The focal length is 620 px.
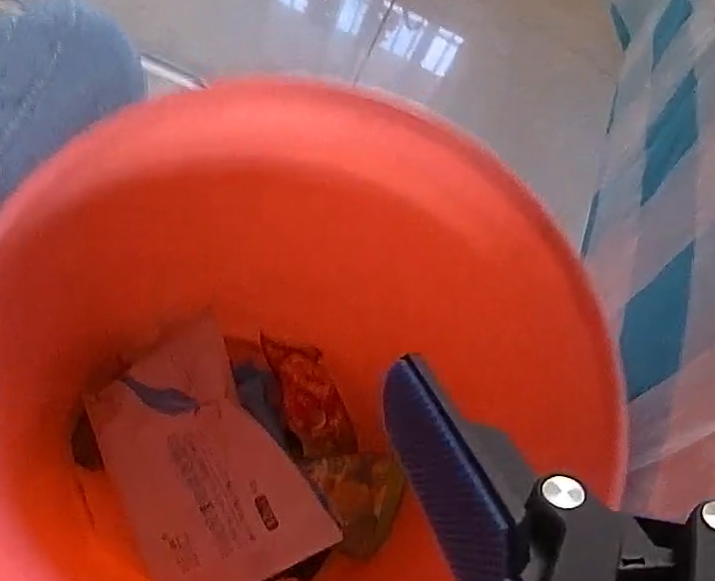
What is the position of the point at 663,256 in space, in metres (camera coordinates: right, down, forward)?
(0.132, -0.009, 0.238)

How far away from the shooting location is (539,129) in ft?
3.095

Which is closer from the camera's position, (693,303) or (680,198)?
(693,303)

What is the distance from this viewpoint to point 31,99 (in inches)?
7.95

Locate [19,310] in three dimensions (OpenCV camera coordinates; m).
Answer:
(-0.098, 0.008, 0.160)

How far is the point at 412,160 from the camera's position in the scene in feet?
0.671

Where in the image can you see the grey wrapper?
(213, 482)

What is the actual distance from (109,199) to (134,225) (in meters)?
0.017

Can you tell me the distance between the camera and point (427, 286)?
23.2 centimetres

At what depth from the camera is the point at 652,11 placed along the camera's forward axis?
15.50 inches

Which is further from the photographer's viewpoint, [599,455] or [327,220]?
[327,220]

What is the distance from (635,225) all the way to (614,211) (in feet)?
0.148

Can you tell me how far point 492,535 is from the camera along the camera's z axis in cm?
8.0

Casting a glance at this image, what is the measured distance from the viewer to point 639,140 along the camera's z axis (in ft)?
1.085

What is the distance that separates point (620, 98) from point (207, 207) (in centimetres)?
34.6

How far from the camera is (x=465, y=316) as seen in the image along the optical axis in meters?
0.230

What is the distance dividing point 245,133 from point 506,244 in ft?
0.318

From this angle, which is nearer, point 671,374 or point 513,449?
point 513,449
